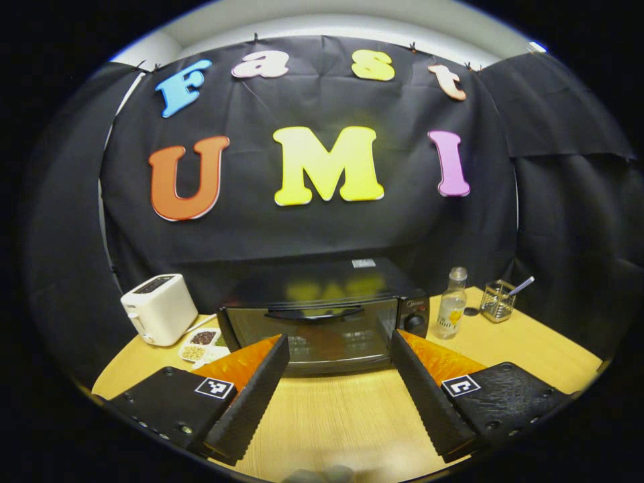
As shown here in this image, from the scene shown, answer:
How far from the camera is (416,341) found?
0.11 metres

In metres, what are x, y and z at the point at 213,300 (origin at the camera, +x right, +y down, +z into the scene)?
(-0.337, 0.199, 0.576)

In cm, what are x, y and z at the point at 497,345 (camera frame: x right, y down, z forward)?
(36.5, 24.9, 28.5)

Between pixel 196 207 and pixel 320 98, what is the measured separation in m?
0.56

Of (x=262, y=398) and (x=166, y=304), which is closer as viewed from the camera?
(x=262, y=398)

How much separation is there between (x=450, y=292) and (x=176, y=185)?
80.0 centimetres

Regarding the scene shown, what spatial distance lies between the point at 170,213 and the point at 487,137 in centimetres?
121.8

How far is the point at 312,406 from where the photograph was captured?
24.2cm

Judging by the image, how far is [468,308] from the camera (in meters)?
0.46

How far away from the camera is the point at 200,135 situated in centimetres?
53.6

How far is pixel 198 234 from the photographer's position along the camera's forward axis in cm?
55.7

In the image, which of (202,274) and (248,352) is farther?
(202,274)

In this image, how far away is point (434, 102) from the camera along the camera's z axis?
589 mm

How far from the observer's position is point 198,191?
552 millimetres

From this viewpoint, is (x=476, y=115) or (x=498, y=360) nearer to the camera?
(x=498, y=360)

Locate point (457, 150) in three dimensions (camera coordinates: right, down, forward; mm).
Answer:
(475, -381, 594)

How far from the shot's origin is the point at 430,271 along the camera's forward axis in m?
0.65

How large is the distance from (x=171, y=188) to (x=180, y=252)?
22.9 cm

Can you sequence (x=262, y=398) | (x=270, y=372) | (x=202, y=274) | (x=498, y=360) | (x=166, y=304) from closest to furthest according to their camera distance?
(x=262, y=398)
(x=270, y=372)
(x=498, y=360)
(x=166, y=304)
(x=202, y=274)

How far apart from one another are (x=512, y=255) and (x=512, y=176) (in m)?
0.40

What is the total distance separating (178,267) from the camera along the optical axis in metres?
0.55

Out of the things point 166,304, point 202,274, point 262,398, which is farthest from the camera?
point 202,274

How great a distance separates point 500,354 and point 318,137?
79.0 centimetres
